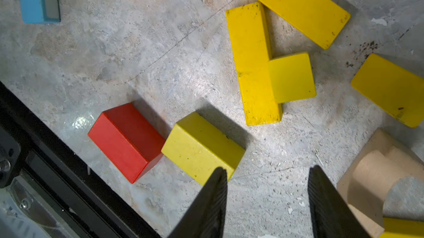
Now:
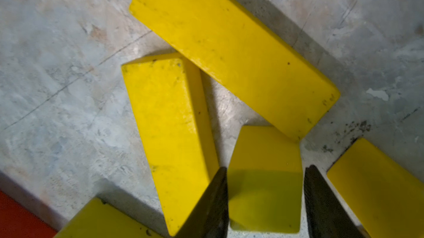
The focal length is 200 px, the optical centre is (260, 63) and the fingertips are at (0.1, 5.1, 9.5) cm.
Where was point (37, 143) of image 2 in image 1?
[165, 75]
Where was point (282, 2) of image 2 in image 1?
out of view
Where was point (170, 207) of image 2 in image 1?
[248, 102]
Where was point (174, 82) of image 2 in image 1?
[254, 16]
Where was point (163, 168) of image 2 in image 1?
[245, 73]
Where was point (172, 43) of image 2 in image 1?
out of view
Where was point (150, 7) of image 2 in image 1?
out of view
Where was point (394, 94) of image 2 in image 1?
[390, 20]
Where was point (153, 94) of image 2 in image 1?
[242, 24]
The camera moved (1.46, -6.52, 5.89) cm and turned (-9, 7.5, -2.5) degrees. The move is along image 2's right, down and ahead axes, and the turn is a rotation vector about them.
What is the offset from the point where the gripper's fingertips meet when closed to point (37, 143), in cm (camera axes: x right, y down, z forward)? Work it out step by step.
In image 1: (165, 75)
Lens distortion: small
Corrected for the turn = (165, 75) rotated by (9, -7.5, 2.5) degrees = (130, 38)
Disparity in y = 38 - 143 = -105 px
Pixels from centre = 38 - 63 = -25 px
Depth = (focal length × move down - pixels from centre × move ahead) / disparity = (200 × (-6.52) - (-25) × 5.89) / (-105) = (-1304 - (-147.25)) / (-105) = -1156.75 / (-105) = 11.0 cm
Right of the camera ≈ -12.4 cm
Down from the camera ≈ 4.1 cm
Offset = (right, down, depth) - fingertips = (-12.4, 4.1, 11.0) - (0.1, 5.1, 9.5) = (-12.5, -1.0, 1.5) cm
Between the fingers? no
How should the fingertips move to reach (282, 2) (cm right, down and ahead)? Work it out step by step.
In image 1: out of view, so can't triangulate
Depth ≈ 9.0 cm
Right of the camera = (x - centre x) × depth / focal length = (282 - 260) × 9.0 / 200 = 1.0 cm
Down from the camera = (y - centre y) × depth / focal length = (2 - 63) × 9.0 / 200 = -2.7 cm
Offset = (right, down, depth) - fingertips = (1.0, -2.7, 9.0) - (0.1, 5.1, 9.5) = (0.9, -7.8, -0.5) cm
Between the fingers? no
